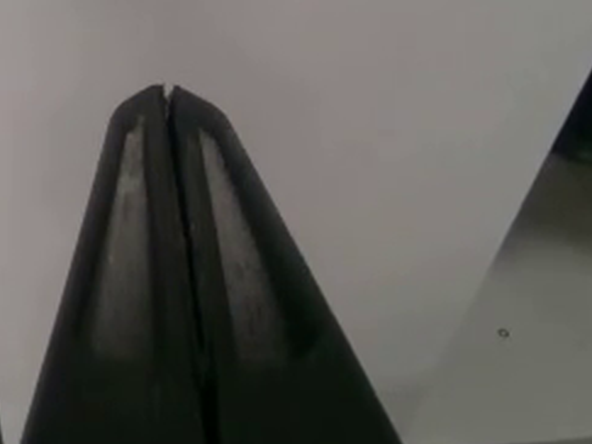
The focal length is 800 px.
- With the surface at (315, 232) as zero, what's the depth of the surface at (542, 342), in mm? Roughly is fine.
- 326 mm
- The surface at (556, 430) — depth, in mm? Roughly is fine.
- 643 mm
- From the viewpoint of this shot, is the surface at (481, 264) under 900 mm away? Yes or no?
- yes
- Farther one, the surface at (276, 111) or the surface at (422, 289)?
- the surface at (422, 289)
